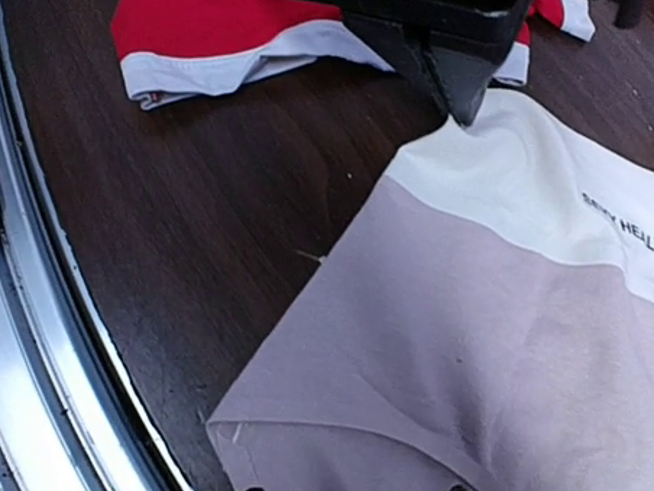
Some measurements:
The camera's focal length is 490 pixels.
the underwear at (489, 381) to point (588, 190) dist - 9.6 centimeters
the underwear at (489, 381) distance to camera - 15.8 centimeters
dist point (478, 119) to point (31, 202) - 17.8 centimeters
point (149, 160) depth from viewpoint - 17.3 centimeters
